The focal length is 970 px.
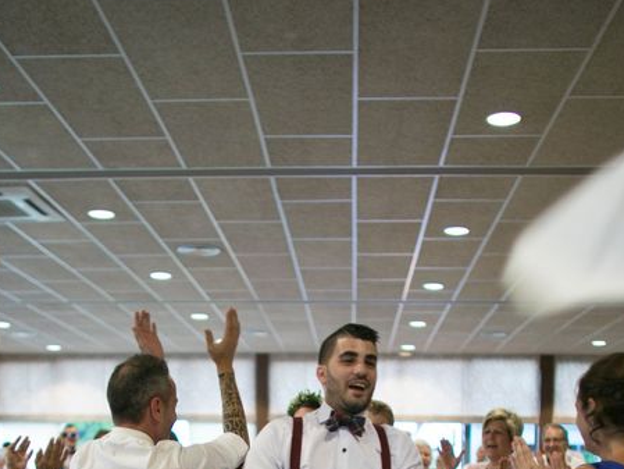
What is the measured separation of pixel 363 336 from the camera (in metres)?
3.07

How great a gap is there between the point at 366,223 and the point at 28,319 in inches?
267

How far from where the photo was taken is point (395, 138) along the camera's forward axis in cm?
611

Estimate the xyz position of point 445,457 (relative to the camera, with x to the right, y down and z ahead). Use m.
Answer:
(0.68, 1.14, 4.97)

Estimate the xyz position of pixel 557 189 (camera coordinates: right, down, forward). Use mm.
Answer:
(1829, -331, 7199)

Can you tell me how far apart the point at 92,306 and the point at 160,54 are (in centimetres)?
795

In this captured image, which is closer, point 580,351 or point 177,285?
point 177,285

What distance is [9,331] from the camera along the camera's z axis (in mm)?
14499

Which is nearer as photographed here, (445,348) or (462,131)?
(462,131)

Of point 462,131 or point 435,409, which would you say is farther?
point 435,409

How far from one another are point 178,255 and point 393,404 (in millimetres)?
8626

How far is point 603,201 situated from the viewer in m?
7.31

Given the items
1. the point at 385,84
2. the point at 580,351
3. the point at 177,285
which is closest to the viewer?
the point at 385,84

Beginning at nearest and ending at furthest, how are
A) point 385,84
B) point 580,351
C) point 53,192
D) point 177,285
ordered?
point 385,84
point 53,192
point 177,285
point 580,351

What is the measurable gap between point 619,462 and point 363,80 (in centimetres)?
299

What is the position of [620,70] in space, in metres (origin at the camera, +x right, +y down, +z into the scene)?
(1.60, -0.85, 5.01)

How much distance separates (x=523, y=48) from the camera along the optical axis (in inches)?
187

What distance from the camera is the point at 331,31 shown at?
4544mm

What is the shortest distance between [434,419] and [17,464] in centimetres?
1492

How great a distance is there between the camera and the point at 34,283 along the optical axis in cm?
1076

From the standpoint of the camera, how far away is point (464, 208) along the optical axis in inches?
305

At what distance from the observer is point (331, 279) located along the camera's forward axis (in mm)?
10509

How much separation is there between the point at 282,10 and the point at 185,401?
13990 millimetres
